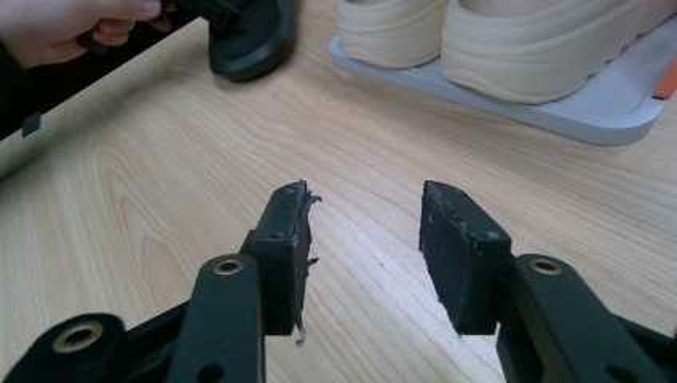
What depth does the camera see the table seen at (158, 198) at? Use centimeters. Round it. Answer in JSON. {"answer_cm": 26}
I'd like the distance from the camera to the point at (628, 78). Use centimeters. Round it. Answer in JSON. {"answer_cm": 20}
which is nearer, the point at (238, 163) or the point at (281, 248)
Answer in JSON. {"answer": "point at (281, 248)"}
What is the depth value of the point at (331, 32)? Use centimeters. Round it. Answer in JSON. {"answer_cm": 35}
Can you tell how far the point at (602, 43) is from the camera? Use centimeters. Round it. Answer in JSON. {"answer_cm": 18}
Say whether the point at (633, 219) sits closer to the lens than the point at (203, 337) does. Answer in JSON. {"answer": false}
